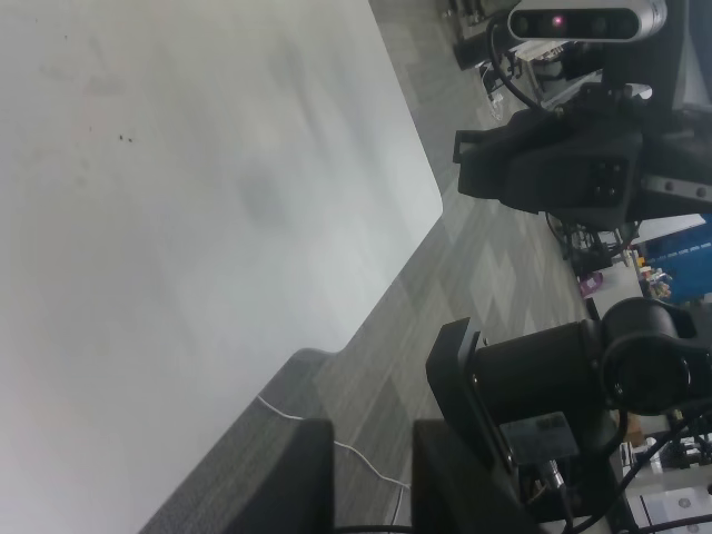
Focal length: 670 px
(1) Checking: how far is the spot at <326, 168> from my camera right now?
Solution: 46.3 cm
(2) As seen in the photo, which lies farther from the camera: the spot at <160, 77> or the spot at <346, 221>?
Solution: The spot at <346, 221>
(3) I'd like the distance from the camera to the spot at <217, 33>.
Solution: 37.8 cm
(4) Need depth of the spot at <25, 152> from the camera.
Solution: 23.5 cm
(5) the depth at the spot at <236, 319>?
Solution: 32.3 cm
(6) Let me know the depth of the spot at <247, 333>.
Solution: 32.9 cm
